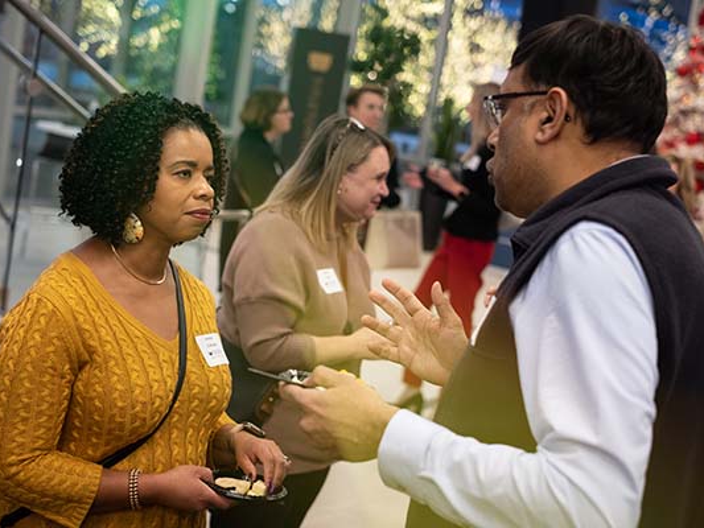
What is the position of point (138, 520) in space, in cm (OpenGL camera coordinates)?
(-39, -46, -186)

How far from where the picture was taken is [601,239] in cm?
124

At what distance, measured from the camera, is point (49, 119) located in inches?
389

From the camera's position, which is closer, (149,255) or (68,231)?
(149,255)

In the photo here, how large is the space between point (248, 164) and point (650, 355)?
4.83 m

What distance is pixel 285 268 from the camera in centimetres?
281

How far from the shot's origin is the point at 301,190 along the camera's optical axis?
9.97 ft

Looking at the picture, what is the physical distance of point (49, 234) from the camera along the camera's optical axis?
348 inches

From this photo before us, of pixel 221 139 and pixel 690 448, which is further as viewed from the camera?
pixel 221 139

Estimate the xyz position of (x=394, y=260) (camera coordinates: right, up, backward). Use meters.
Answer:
(0.31, 0.02, -7.61)

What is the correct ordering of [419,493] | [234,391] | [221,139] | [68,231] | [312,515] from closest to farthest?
[419,493], [221,139], [234,391], [312,515], [68,231]

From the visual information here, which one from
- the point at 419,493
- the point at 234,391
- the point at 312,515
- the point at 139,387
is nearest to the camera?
the point at 419,493

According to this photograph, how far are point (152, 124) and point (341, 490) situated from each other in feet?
9.37

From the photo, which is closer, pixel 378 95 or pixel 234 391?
pixel 234 391

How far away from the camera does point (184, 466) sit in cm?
184

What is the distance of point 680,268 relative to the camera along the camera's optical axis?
128cm

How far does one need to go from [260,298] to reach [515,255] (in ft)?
4.60

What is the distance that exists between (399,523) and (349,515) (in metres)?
0.23

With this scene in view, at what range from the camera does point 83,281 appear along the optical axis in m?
1.81

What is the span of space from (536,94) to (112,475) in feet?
3.20

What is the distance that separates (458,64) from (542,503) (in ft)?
39.3

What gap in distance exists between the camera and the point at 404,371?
19.7 ft

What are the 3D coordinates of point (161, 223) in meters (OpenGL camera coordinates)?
(-0.36, 0.08, -1.95)
